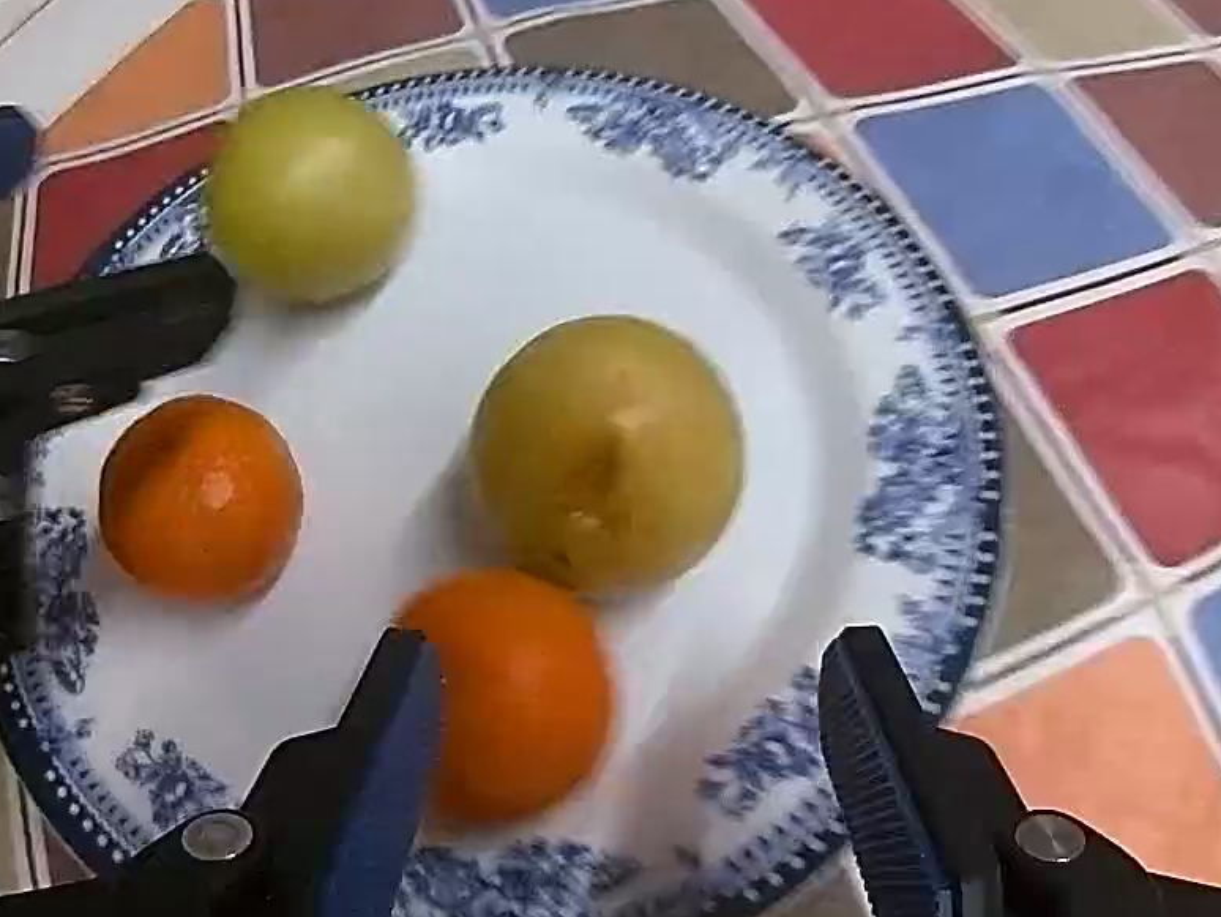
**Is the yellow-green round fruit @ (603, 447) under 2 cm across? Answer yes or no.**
no

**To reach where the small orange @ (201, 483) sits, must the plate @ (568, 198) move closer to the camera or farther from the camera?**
closer

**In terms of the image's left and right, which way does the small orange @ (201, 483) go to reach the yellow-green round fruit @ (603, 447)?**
right

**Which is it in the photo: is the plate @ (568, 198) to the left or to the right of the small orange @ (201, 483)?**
right

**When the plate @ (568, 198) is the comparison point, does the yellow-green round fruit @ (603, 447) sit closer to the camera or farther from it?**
closer

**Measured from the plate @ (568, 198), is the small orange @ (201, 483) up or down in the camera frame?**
down

